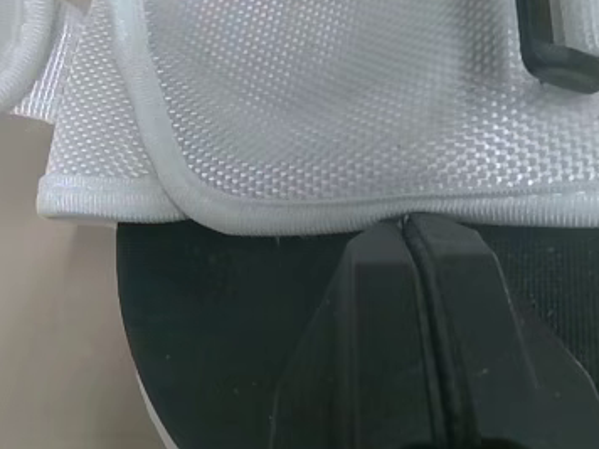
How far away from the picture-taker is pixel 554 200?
3.49 inches

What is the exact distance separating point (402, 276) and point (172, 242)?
2.33 inches

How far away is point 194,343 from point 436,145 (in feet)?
0.167

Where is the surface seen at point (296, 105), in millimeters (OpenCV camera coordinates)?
(0, -20, 110)

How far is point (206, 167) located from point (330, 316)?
49 millimetres

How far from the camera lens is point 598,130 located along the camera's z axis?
0.296ft

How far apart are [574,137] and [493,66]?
16 mm

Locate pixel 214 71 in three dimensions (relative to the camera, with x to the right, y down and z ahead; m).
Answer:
(-0.015, -0.027, 0.118)

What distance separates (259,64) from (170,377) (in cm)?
5.5

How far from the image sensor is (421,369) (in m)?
0.060

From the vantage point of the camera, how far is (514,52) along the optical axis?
95 mm

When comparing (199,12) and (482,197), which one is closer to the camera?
(482,197)

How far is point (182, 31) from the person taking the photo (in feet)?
0.400

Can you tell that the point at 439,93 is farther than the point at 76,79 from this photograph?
No

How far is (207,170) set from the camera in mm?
110

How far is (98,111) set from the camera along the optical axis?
0.126m

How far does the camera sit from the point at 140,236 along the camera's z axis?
121 millimetres

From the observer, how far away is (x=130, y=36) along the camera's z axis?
124mm

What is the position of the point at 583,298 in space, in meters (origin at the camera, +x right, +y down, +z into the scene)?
(0.040, 0.010, 0.090)

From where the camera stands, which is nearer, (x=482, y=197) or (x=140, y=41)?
(x=482, y=197)
